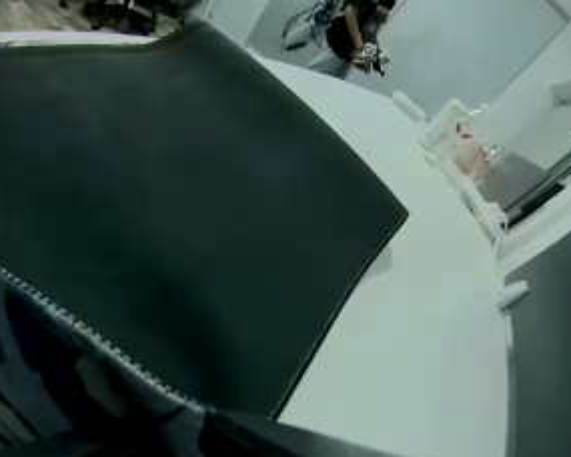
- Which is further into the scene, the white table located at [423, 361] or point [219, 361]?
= white table located at [423, 361]
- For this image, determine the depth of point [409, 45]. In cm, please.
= 265.7
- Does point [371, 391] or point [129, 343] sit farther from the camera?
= point [371, 391]
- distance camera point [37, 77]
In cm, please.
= 14.5
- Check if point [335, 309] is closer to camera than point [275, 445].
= no
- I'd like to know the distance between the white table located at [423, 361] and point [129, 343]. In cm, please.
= 22.4
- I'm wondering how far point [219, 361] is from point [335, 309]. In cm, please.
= 8.1
